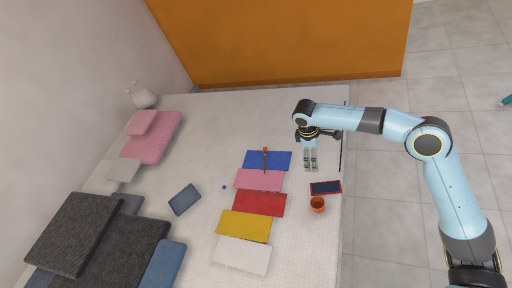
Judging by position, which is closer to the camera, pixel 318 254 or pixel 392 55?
pixel 318 254

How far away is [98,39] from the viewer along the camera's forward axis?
2230mm

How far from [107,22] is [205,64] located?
44.37 inches

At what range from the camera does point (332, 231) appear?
3.996 feet

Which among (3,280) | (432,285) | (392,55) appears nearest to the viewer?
(432,285)

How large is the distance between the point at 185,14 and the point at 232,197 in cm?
213.6

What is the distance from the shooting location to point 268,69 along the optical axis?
9.827ft

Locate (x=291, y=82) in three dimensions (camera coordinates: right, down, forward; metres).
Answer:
(0.424, -0.735, 3.066)

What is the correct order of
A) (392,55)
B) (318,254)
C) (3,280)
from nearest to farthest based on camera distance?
(318,254) < (3,280) < (392,55)

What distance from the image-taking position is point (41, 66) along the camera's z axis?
1.838 m

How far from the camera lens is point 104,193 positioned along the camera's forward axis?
1739 mm

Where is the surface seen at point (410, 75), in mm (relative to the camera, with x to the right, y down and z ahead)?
(1579, -700, 2622)

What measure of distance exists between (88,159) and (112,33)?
116.3 centimetres

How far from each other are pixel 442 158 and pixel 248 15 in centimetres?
238.1

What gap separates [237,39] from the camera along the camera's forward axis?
2773 mm

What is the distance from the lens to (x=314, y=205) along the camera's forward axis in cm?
131.2

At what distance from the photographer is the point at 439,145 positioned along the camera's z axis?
1.898ft

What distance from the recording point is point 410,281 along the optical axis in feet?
5.245

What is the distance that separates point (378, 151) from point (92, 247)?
2.180 metres

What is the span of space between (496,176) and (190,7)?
9.767ft

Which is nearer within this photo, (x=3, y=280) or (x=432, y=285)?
(x=432, y=285)

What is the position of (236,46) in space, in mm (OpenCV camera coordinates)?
(-216, -1082, 2848)

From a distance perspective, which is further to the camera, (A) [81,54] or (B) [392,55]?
(B) [392,55]
